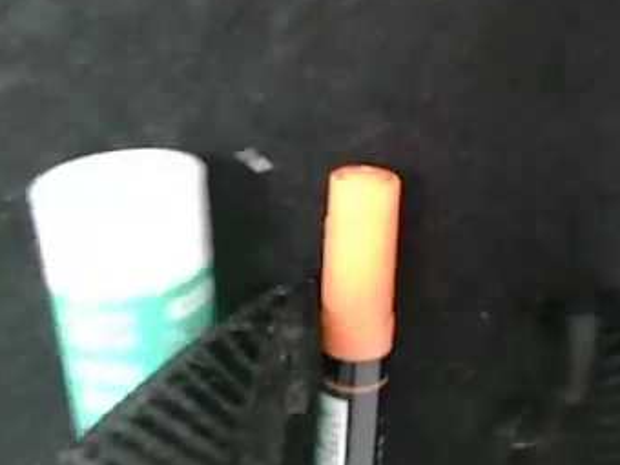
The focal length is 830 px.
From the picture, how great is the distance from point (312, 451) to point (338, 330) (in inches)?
1.05

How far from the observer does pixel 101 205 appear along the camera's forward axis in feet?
0.340

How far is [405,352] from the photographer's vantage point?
126mm

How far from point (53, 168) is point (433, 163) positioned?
0.174 ft

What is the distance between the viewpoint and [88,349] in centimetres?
11.0

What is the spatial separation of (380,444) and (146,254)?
4.5 cm

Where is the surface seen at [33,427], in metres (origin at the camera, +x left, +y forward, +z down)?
(0.044, 0.138, 0.031)

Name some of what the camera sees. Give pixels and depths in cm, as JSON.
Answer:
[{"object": "glue stick", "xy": [126, 256], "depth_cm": 10.5}, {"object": "orange-capped pen", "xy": [352, 263], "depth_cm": 11.1}]

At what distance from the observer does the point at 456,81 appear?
0.357 ft

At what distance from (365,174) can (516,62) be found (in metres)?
0.025

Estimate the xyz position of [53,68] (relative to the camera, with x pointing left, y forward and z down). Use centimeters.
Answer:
(3.4, 11.4, -2.2)

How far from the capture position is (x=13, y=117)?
0.117 meters

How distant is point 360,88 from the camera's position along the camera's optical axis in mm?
111

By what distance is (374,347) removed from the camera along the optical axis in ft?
0.374

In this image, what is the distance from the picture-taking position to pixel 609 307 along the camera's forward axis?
4.43 inches
